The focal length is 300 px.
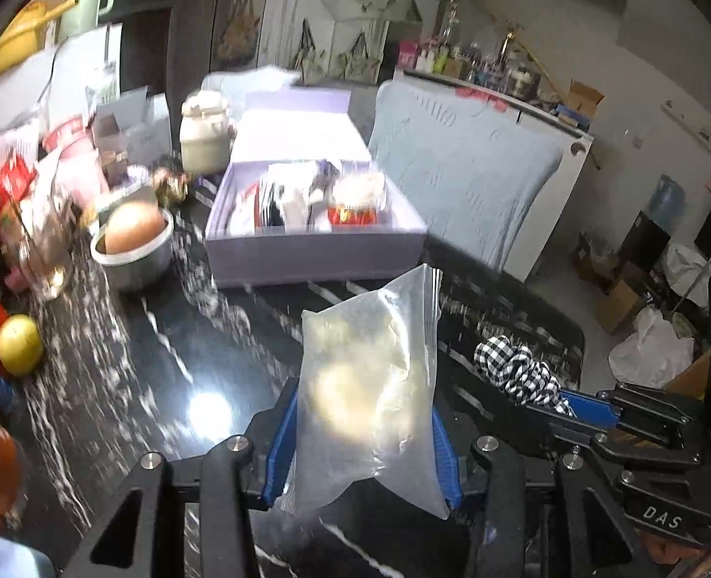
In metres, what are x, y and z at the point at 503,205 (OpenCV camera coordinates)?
(0.304, -0.177, 0.553)

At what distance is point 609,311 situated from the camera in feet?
4.766

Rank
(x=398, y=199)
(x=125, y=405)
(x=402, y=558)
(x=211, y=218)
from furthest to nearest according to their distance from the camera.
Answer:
1. (x=398, y=199)
2. (x=211, y=218)
3. (x=125, y=405)
4. (x=402, y=558)

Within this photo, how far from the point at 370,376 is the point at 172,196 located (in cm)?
44.3

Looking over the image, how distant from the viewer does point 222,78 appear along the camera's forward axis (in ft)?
2.196

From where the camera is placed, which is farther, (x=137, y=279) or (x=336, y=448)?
(x=137, y=279)

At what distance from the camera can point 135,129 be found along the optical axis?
1.415 feet

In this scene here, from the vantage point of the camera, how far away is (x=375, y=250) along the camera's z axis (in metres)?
0.300

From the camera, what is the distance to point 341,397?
0.313 ft

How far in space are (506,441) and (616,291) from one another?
196.5 centimetres

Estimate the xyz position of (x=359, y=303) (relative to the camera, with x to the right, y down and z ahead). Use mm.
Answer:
(1, 5, 108)

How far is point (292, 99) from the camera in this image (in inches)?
20.79

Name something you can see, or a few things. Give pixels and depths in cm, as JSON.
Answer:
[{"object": "marble table", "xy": [165, 368], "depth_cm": 20.2}, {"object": "plastic bag", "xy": [365, 393], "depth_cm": 9.1}, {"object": "box", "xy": [312, 256], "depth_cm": 28.7}]

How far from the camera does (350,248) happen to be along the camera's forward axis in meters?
0.291

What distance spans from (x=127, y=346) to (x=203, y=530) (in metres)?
0.238

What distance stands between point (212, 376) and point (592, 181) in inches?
102.48

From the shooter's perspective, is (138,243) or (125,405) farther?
(138,243)

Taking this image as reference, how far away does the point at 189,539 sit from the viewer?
113mm
